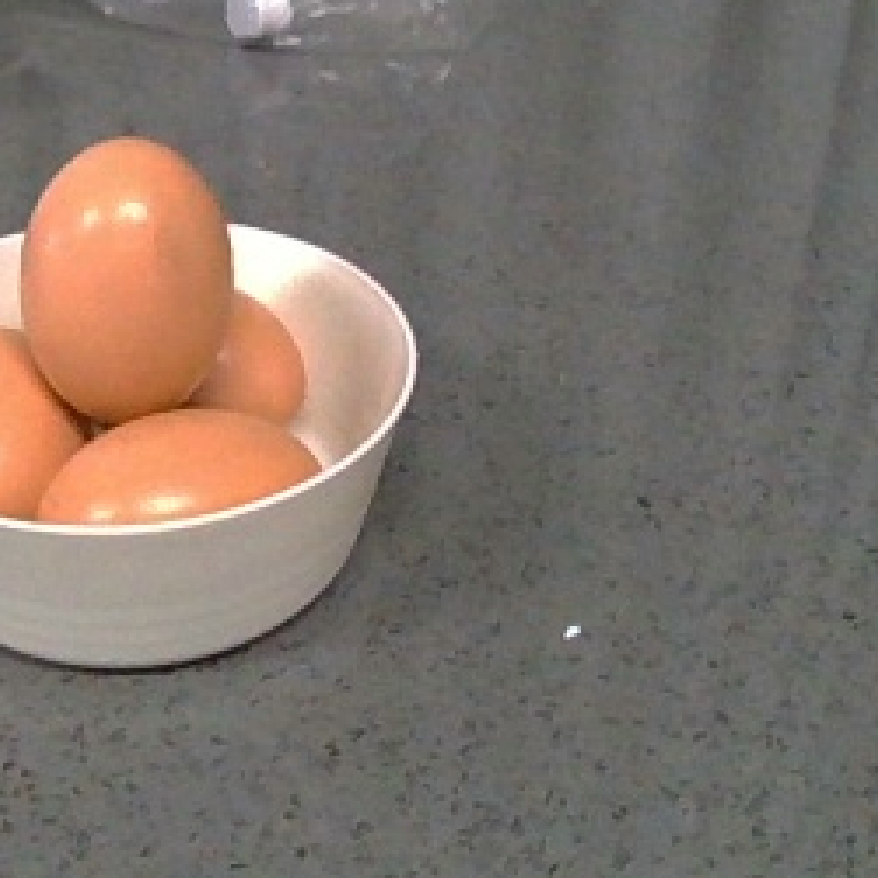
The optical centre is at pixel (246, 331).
**Question:** so where's the top egg relative to the camera? x, y, z please, in cm, axes x right, y down, z forward.
**Answer:** [-2.4, -1.4, 26.3]

